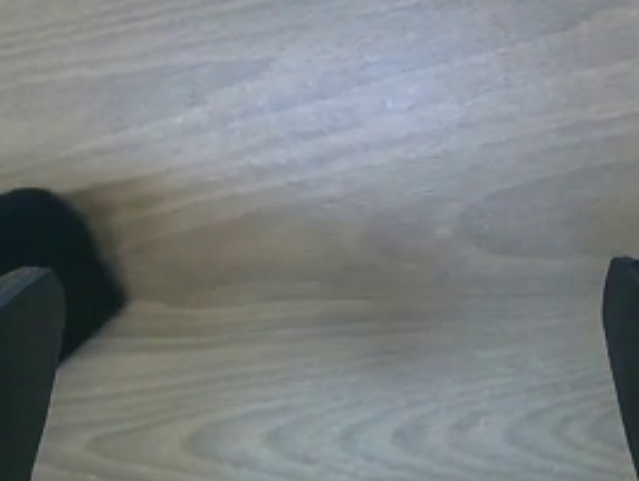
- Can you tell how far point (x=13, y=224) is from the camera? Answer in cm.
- About 36.2cm from the camera.
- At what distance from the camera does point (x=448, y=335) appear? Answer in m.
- Roughly 0.317m from the viewpoint.
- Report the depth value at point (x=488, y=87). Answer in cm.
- Depth: 30.0cm.
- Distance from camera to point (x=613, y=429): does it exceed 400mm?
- no
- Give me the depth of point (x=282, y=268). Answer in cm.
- Close to 34.0cm.
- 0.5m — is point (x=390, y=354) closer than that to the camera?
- yes
